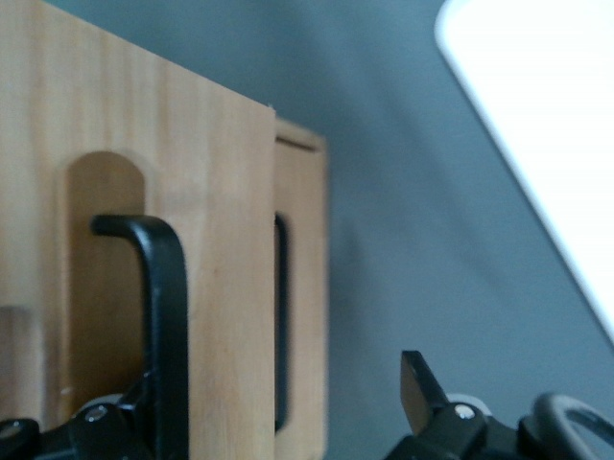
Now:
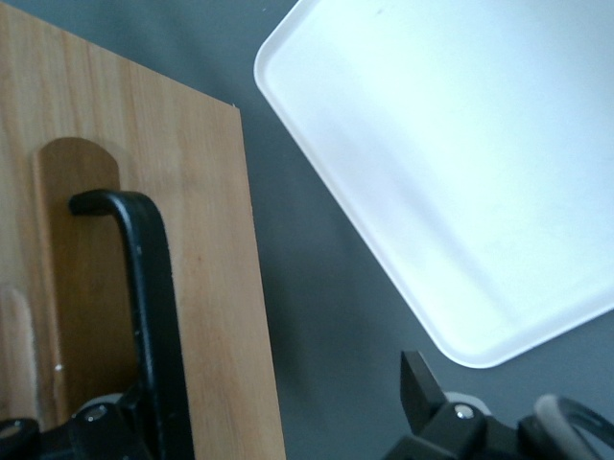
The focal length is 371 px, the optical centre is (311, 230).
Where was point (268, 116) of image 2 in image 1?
[446, 81]
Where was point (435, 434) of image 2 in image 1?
on the gripper
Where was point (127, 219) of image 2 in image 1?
moved
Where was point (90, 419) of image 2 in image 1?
on the gripper
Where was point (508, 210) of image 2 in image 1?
out of view
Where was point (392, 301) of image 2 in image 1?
[586, 333]
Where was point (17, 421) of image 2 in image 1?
on the gripper
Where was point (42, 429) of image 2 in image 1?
on the gripper
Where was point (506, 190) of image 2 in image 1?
out of view
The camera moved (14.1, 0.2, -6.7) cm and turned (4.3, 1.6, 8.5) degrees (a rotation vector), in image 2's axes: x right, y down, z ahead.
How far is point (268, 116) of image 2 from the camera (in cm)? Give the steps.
Match in image 1: (446, 81)
Lens distortion: small
Without the rotation = (446, 81) rotated by (-4.3, -1.6, -8.5) degrees = (410, 97)
Disparity in x = 410 - 268 = 142 px
Pixels from centre = 410 - 311 = 99 px
Depth = (focal length * move right - pixels from centre * move ahead) / disparity = (371 * 14.1 - 99 * (-6.7)) / 142 = (5231.1 - (-663.3)) / 142 = 5894.4 / 142 = 41.5 cm
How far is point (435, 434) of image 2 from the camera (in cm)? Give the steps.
Match in image 1: it moves with the camera, so can't triangulate
Depth by eye: about 8.6 cm
